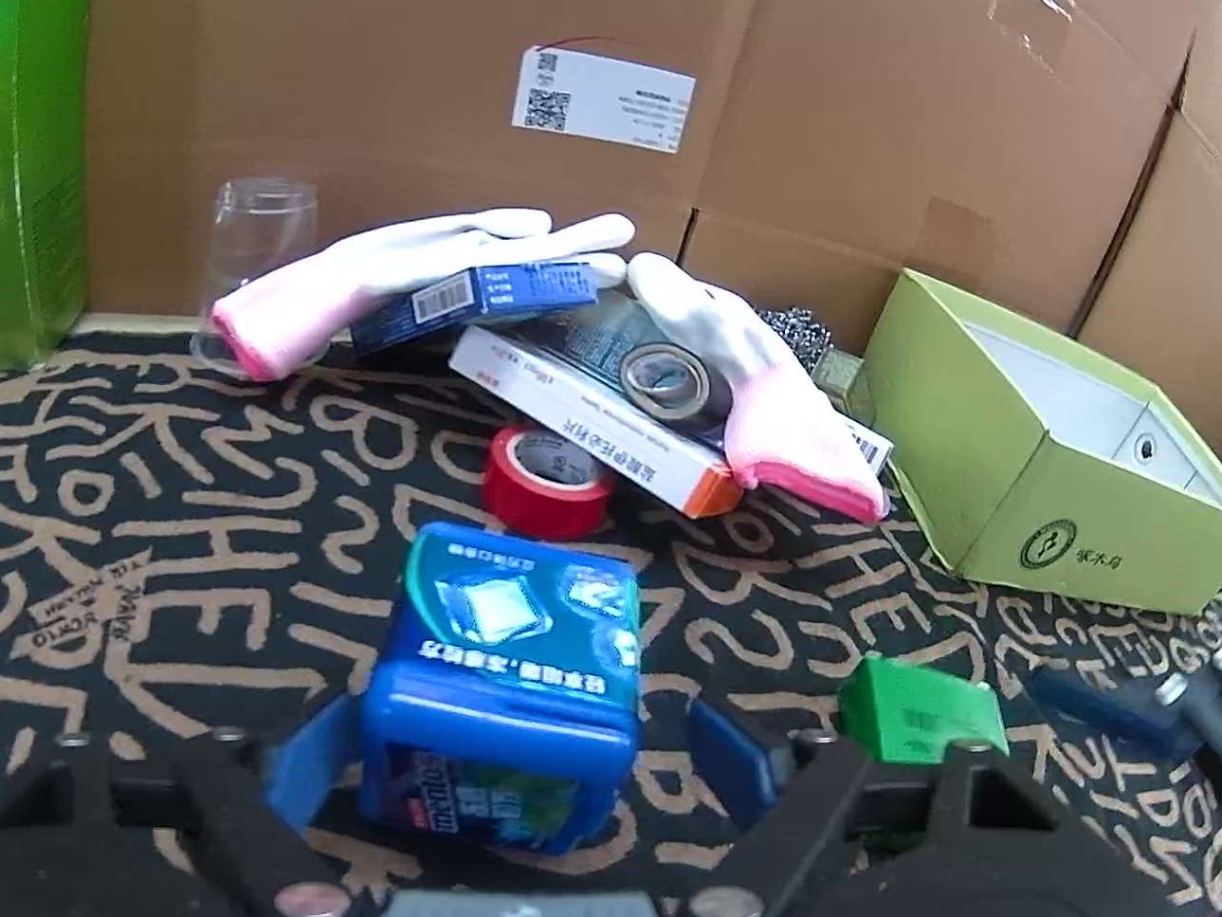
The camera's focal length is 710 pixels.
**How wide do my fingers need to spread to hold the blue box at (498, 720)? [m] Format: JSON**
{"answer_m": 0.047}

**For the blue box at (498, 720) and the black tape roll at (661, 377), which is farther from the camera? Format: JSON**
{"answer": "black tape roll"}

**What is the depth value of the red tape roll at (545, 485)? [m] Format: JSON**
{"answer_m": 0.239}

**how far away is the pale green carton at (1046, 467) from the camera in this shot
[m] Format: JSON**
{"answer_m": 0.235}

